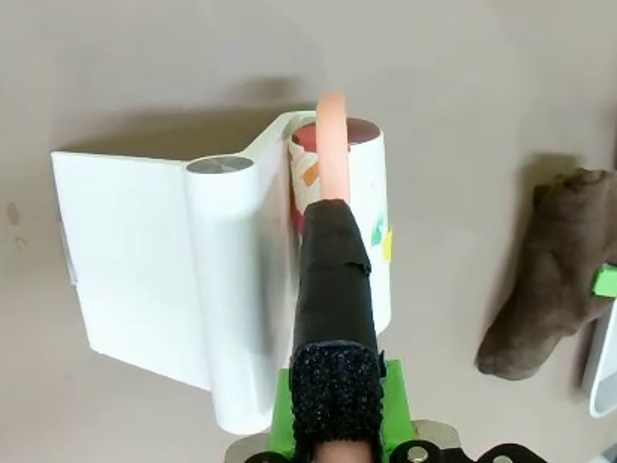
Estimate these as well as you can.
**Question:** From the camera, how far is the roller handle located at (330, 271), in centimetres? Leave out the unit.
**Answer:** 14.6

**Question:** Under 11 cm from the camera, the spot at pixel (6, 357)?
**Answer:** No.

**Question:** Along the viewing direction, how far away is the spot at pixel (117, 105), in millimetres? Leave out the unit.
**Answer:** 231

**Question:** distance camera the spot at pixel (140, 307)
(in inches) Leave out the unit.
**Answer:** 8.9

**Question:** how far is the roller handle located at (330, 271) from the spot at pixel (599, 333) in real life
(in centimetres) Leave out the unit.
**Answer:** 44.3

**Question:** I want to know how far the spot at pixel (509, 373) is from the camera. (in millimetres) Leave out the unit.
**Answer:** 384

